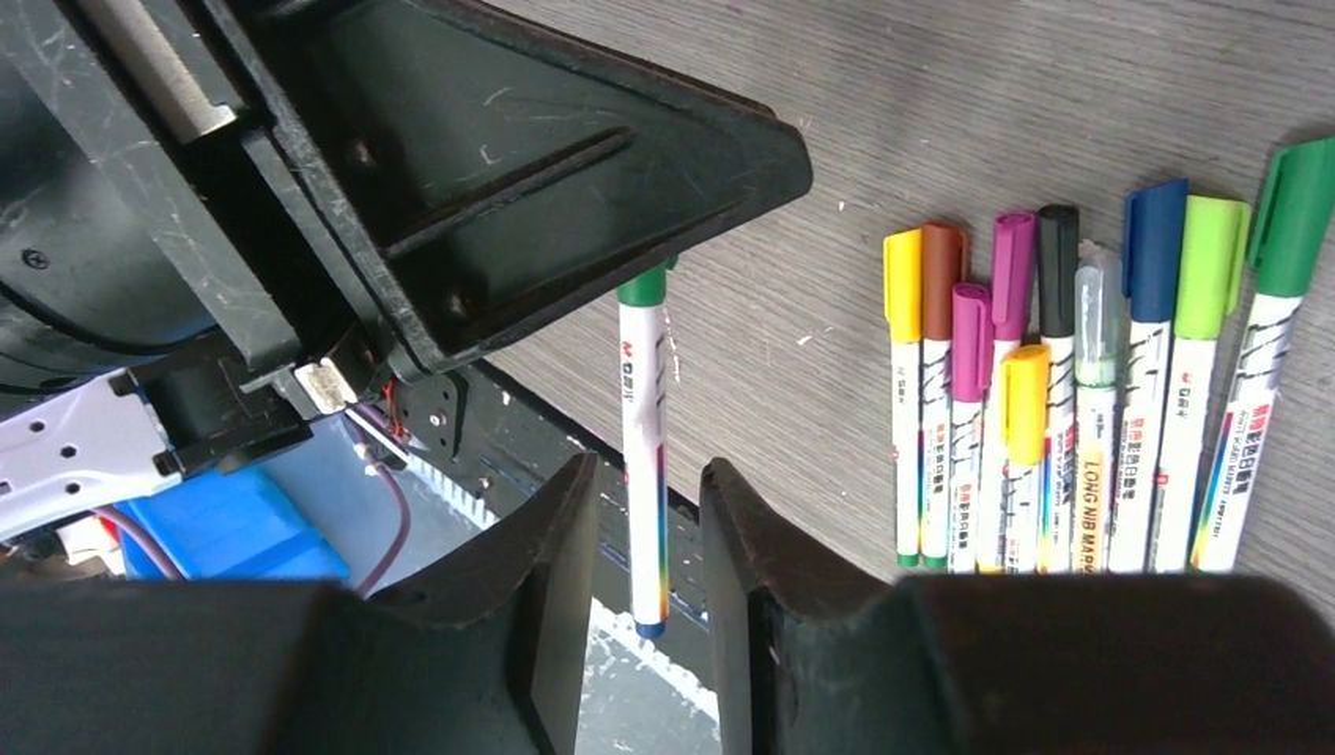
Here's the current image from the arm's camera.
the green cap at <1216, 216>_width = 1.6cm
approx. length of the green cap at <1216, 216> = 4.0cm
